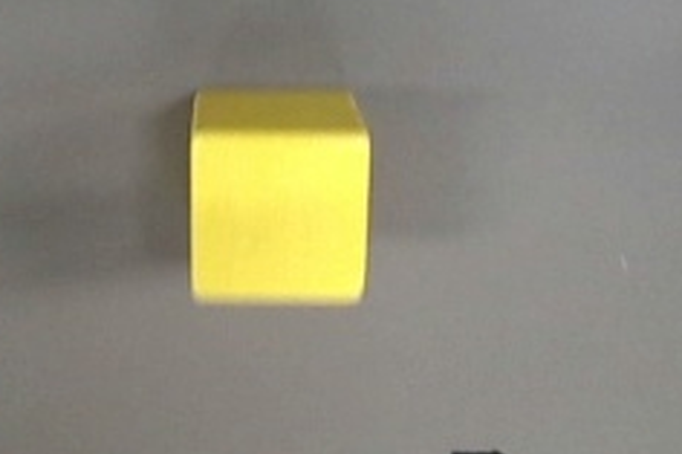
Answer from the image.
Looking at this photo, what's the depth of the yellow block located at [281, 157]? Tell me briefly.
Answer: The camera is 316 mm from the yellow block located at [281, 157].
width of the yellow block located at [281, 157]? Tell me briefly.
Answer: I'd estimate 50 mm.
